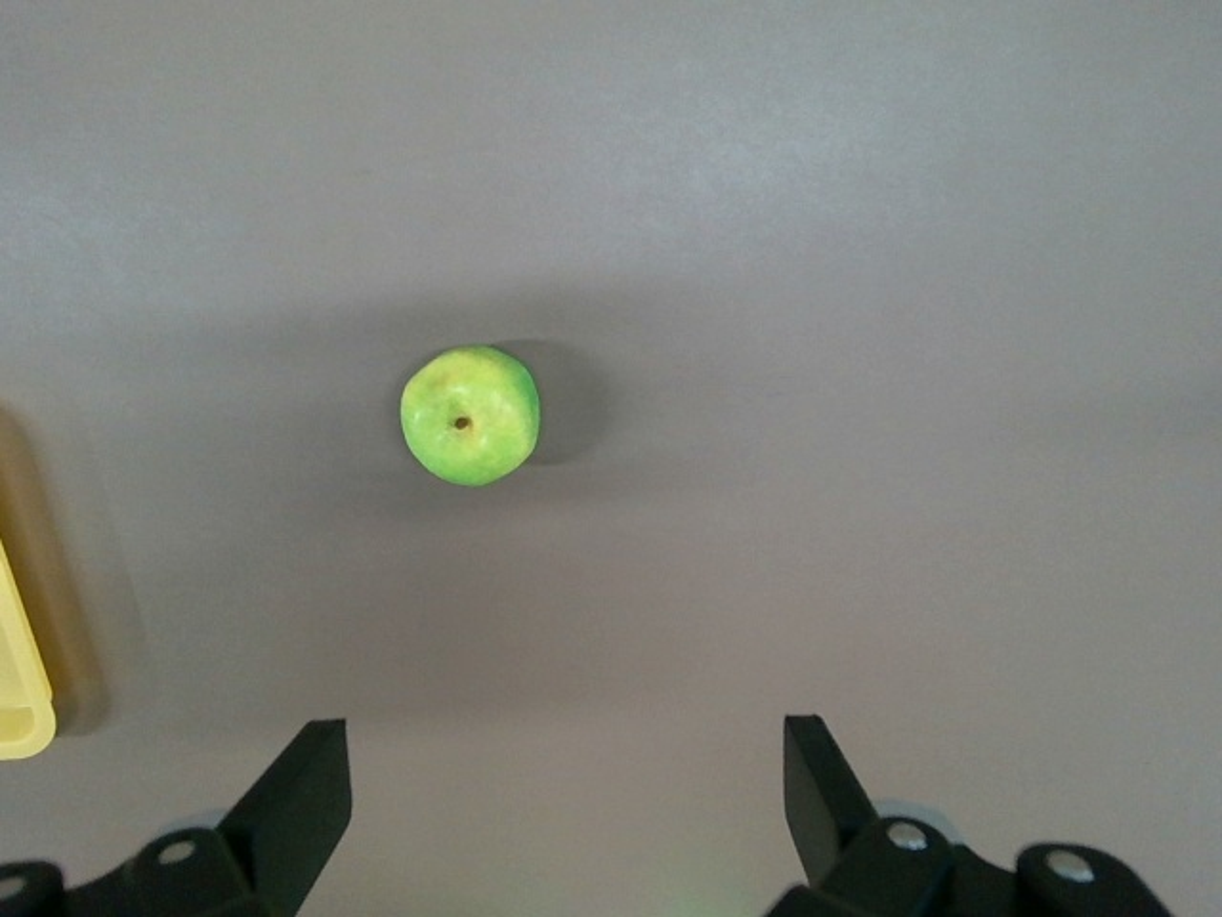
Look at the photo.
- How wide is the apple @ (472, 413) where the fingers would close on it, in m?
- roughly 0.079 meters
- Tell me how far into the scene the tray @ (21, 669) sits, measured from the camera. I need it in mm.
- roughly 502 millimeters
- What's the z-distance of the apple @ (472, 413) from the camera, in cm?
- roughly 41.0 centimeters
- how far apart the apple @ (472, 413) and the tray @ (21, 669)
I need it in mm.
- roughly 380 millimeters
